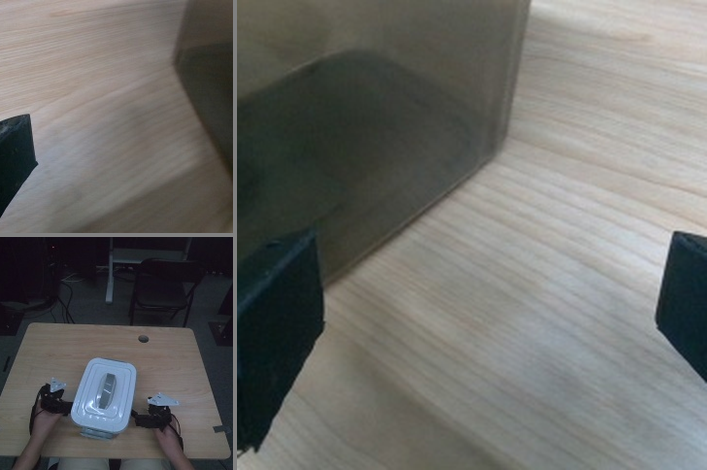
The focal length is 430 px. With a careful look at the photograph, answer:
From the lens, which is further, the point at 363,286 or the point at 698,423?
the point at 363,286

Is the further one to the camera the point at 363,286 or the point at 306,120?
the point at 363,286

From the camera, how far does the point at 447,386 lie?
122 millimetres

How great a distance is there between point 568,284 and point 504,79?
0.074 m

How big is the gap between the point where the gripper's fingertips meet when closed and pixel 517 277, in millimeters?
34

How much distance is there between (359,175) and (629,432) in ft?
0.331

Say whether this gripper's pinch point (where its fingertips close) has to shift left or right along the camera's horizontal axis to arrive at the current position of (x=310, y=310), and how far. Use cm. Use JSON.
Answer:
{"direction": "left", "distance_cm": 3.5}

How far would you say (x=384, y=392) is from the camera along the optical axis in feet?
0.396

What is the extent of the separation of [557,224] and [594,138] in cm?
5.0

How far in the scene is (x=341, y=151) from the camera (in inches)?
4.45

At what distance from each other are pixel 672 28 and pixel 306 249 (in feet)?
0.773

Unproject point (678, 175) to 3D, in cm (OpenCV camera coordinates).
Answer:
(8.0, -2.3, 17.0)

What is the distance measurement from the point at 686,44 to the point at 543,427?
0.678 ft

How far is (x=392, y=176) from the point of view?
0.136 m

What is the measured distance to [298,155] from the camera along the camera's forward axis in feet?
0.328

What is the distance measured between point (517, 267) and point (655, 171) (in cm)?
7.1

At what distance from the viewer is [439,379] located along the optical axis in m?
0.123

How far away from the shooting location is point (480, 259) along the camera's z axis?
148mm

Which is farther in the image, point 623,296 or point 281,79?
point 623,296

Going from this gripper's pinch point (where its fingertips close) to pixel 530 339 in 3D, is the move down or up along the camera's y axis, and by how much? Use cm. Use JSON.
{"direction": "down", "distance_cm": 2.3}

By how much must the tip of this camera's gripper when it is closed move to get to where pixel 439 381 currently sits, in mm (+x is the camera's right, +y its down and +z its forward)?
(-12, 34, 10)

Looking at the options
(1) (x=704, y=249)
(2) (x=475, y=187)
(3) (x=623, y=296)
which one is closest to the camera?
(1) (x=704, y=249)

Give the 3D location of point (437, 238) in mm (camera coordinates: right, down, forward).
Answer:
(-13, 1, 153)

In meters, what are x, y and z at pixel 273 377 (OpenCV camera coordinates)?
(-0.034, 0.024, 0.070)

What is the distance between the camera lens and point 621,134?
18.4cm

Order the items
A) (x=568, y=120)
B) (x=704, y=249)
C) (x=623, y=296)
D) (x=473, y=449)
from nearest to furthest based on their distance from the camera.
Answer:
(x=704, y=249), (x=473, y=449), (x=623, y=296), (x=568, y=120)

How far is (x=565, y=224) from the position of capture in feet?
0.513
